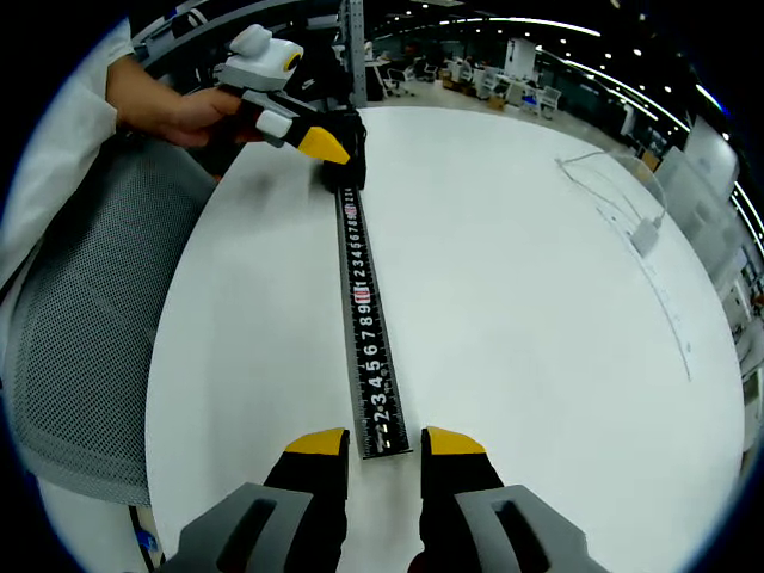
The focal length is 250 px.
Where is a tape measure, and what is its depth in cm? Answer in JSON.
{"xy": [380, 424], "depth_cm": 12.4}
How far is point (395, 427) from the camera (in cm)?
12.3
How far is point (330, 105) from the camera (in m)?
0.82
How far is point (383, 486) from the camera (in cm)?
11.5
